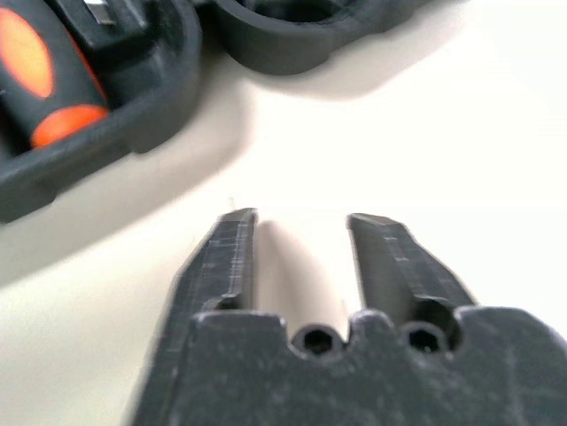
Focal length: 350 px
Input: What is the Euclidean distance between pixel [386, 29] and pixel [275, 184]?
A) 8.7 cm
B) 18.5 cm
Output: A
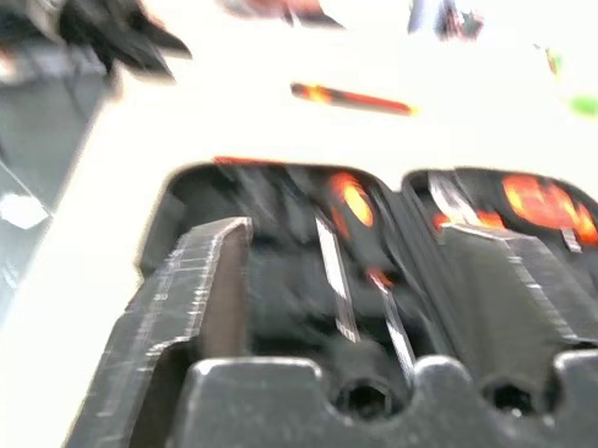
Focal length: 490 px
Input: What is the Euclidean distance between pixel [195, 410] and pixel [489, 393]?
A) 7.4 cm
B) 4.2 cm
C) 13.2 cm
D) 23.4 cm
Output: B
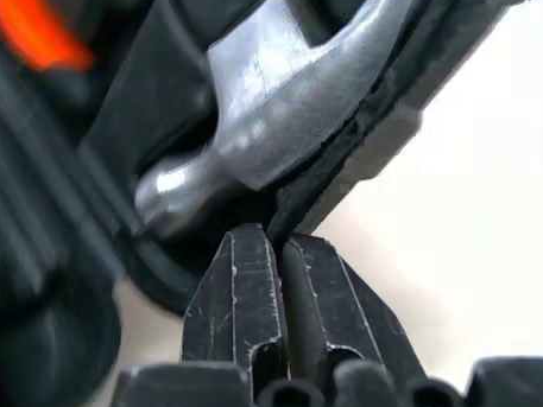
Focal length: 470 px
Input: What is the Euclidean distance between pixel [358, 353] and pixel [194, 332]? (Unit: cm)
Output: 2.4 cm
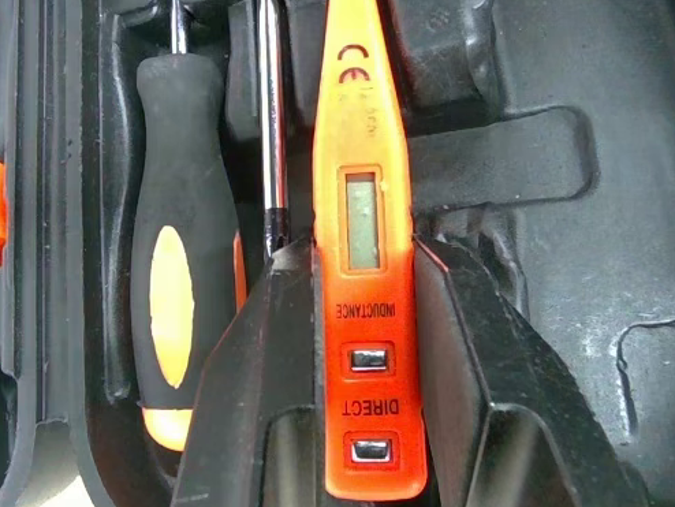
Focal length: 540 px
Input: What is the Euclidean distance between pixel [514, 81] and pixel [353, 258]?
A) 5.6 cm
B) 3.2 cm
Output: A
